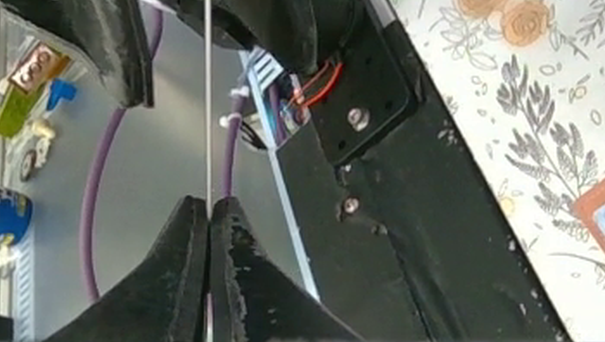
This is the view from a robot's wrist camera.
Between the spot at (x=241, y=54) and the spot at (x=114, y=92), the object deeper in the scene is the spot at (x=241, y=54).
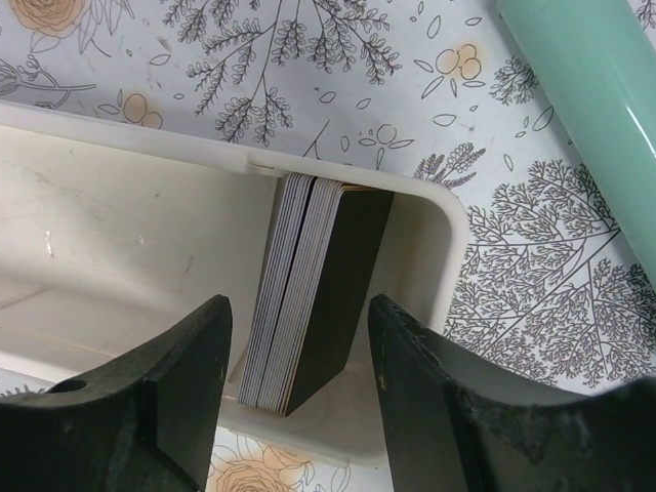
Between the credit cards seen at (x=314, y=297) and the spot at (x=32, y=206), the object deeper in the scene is the spot at (x=32, y=206).
